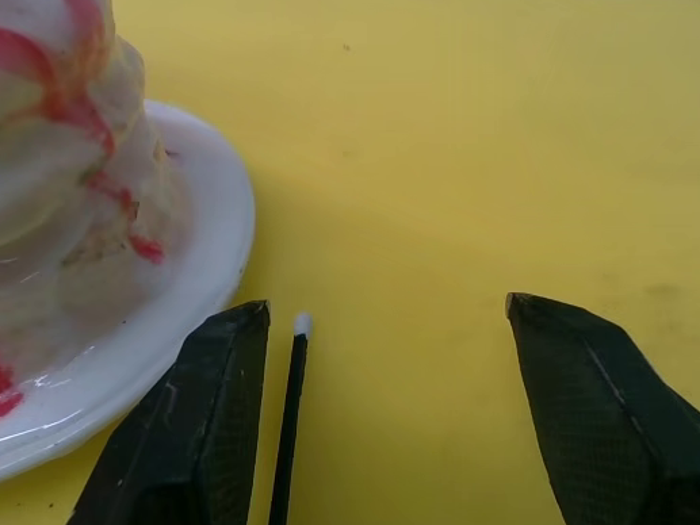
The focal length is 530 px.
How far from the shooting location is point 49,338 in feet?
0.303

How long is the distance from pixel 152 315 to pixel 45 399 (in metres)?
0.023

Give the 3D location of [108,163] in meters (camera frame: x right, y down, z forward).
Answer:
(-0.042, -0.017, 0.092)

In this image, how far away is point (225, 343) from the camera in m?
0.091

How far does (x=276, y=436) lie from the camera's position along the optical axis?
10.3 cm

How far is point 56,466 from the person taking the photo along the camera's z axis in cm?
9.9

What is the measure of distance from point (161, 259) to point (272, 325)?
0.094 ft

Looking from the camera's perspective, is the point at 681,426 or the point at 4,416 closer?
the point at 681,426

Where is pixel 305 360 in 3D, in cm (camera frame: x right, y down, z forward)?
(-1.0, 2.1, 11.4)

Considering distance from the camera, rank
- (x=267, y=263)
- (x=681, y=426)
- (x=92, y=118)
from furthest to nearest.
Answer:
(x=267, y=263), (x=92, y=118), (x=681, y=426)

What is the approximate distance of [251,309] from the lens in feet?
0.347

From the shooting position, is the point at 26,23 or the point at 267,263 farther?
the point at 267,263

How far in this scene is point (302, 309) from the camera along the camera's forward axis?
0.124 m

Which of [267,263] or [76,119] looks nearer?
[76,119]

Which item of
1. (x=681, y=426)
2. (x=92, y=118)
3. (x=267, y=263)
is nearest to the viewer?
(x=681, y=426)

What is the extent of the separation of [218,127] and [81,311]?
94 mm

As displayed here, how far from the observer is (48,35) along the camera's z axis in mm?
74

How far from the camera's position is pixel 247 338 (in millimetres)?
96

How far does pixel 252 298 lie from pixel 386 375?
1.50 inches

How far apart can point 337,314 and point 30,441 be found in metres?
0.064

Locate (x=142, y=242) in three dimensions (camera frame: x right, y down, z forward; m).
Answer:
(-0.042, -0.004, 0.105)

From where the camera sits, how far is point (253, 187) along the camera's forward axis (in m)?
0.153

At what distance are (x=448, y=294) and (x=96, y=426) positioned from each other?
79 millimetres
